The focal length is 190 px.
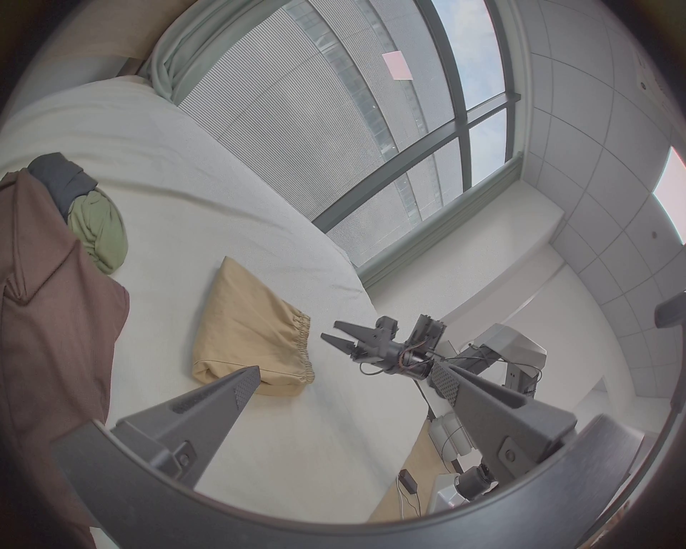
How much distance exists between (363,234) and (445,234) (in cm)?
106.6

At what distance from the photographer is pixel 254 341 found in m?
0.273

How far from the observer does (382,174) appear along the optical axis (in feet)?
4.496

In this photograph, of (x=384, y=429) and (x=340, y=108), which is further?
(x=340, y=108)

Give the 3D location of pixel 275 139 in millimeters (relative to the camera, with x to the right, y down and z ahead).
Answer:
(-416, -838, 948)

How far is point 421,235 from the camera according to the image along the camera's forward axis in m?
1.891

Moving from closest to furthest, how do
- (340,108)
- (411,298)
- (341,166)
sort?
1. (340,108)
2. (341,166)
3. (411,298)

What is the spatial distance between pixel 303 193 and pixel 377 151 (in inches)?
26.38

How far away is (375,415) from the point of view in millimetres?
487

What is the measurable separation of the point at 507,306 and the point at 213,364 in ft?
9.874

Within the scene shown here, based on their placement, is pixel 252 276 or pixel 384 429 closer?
pixel 252 276

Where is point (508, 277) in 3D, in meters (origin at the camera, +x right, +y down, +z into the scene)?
(2.204, 0.034, 1.951)

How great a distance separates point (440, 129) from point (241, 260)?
1.835 metres

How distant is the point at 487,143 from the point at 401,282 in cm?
187.3

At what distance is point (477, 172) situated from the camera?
1.663m

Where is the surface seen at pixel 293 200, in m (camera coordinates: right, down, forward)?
(-0.379, -0.571, 1.335)

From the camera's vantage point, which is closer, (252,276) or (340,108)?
(252,276)

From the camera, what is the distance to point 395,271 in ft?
7.220

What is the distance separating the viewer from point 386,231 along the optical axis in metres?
1.841

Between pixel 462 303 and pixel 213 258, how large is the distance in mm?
2156

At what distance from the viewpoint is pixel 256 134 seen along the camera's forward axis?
34.44 inches

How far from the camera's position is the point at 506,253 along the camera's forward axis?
1.660m

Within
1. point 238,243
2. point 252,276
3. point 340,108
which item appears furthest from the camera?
point 340,108
